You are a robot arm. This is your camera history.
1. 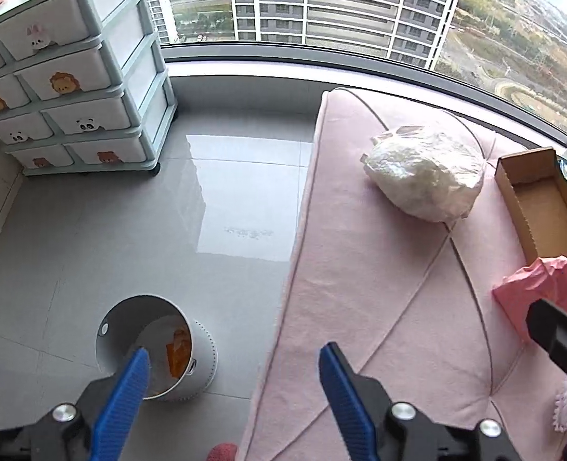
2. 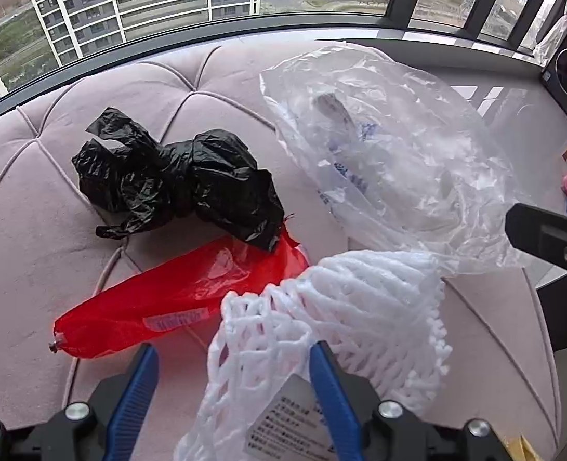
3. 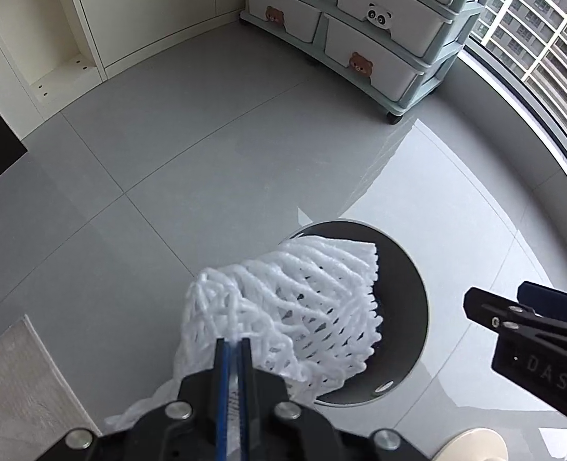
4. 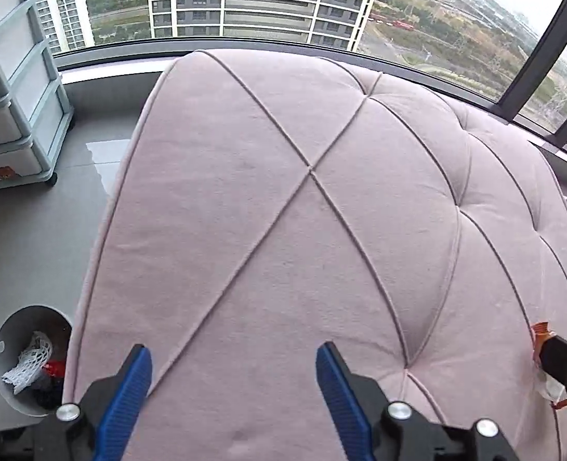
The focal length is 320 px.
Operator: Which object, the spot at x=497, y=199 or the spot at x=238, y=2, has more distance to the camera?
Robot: The spot at x=238, y=2, it's more distant.
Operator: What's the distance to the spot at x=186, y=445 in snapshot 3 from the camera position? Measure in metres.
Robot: 0.061 m from the camera.
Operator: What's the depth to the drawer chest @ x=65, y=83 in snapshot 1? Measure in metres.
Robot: Its depth is about 0.681 m.
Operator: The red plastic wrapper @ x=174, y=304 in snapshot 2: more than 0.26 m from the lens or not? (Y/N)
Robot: N
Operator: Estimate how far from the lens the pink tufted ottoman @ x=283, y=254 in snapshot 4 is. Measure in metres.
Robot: Approximately 0.221 m.
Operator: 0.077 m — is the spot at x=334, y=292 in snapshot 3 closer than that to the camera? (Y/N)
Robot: N
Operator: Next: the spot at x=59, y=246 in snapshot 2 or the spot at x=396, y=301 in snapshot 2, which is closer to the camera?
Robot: The closer one is the spot at x=396, y=301 in snapshot 2.
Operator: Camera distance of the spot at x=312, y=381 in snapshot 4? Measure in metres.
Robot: I'd say 0.185 m.
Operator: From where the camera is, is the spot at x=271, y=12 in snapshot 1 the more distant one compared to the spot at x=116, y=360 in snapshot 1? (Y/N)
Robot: Y
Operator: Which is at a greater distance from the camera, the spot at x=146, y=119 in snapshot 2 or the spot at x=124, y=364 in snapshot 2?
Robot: The spot at x=146, y=119 in snapshot 2 is deeper.
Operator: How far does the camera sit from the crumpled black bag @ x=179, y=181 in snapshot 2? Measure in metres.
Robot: The depth is 0.166 m.
